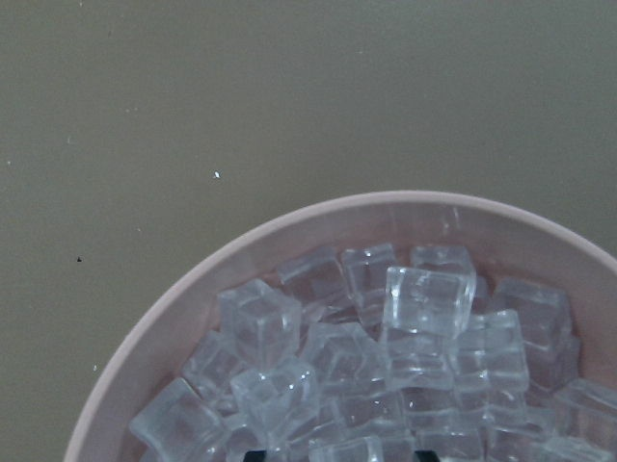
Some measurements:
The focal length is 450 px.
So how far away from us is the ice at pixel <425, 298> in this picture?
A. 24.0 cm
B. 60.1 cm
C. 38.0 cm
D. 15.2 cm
D

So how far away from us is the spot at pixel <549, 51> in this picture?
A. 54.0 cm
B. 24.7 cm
B

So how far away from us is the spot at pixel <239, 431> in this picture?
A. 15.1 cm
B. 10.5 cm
A

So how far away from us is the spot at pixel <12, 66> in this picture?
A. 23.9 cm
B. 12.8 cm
A

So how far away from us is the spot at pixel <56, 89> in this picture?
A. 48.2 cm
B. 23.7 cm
B

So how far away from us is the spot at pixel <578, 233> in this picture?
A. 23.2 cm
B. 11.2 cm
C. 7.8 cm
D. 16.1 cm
A

